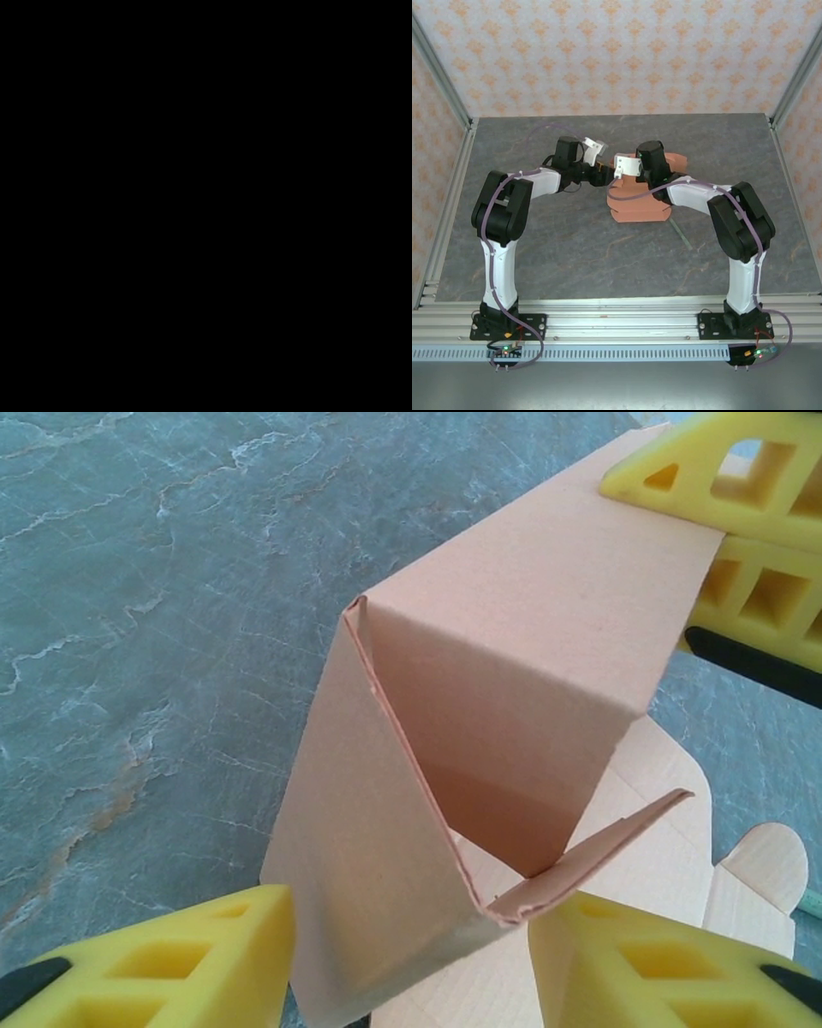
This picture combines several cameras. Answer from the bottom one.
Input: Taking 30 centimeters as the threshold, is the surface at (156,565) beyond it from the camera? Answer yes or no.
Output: No
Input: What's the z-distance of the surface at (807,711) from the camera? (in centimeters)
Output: 38.1 centimeters.
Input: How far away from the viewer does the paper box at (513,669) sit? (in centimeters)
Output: Estimated at 6.3 centimeters.
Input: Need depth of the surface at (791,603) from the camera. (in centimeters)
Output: The depth is 9.2 centimeters.
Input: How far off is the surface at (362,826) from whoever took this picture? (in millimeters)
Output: Looks like 73 millimeters.
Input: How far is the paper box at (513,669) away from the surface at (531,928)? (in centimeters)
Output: 5.4 centimeters
